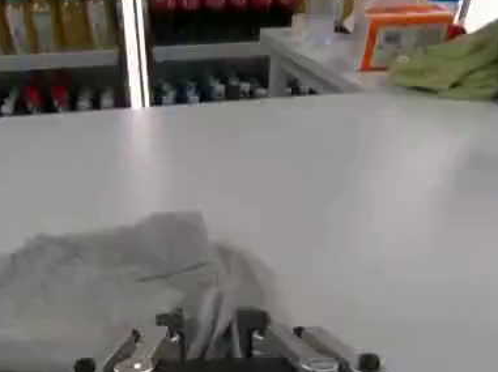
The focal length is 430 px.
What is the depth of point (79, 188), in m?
0.390
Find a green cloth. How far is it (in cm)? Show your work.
Pixel: (454, 69)
Opposite edges: (445, 42), (466, 98)
Size in pixels = √((466 - 445)² + (98 - 42)²) = 60 px
Physical size ≈ 8.9 cm
Depth = focal length · physical size / size in pixels = 430 · 8.9 / 60 = 63.8 cm
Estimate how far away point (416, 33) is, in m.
0.718
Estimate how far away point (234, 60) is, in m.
1.470
